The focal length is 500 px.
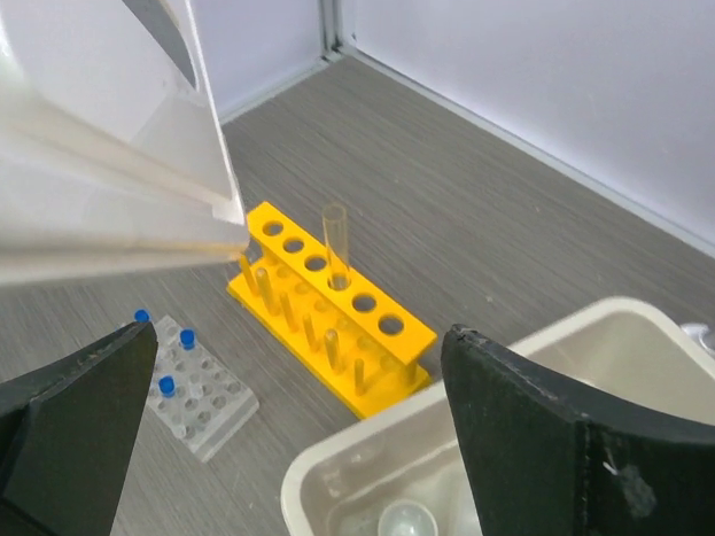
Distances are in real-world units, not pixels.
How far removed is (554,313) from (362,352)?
8.14 inches

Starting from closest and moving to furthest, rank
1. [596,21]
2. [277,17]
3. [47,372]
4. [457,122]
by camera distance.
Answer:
[47,372], [596,21], [457,122], [277,17]

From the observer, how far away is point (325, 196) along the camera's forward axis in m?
0.642

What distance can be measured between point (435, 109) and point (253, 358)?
1.486 ft

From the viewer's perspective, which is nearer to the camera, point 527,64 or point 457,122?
point 527,64

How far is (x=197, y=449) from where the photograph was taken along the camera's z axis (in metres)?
0.424

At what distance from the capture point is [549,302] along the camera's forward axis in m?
0.540

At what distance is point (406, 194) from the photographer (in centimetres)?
63.9

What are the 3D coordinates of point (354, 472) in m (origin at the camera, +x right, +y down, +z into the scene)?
(-0.003, 0.147, 0.357)

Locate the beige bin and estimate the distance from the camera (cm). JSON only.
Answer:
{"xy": [334, 474], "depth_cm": 33.7}

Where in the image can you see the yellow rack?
[328,308]

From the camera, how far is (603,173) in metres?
0.641

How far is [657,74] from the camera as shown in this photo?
1.759 feet

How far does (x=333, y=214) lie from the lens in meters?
0.377

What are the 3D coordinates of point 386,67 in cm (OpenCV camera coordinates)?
(4.4, -32.3, 80.9)

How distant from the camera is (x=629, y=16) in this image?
1.725 feet

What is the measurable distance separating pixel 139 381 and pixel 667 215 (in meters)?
0.644

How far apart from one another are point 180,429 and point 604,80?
577mm

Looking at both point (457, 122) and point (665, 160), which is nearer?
point (665, 160)

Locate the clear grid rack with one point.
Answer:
[200, 388]
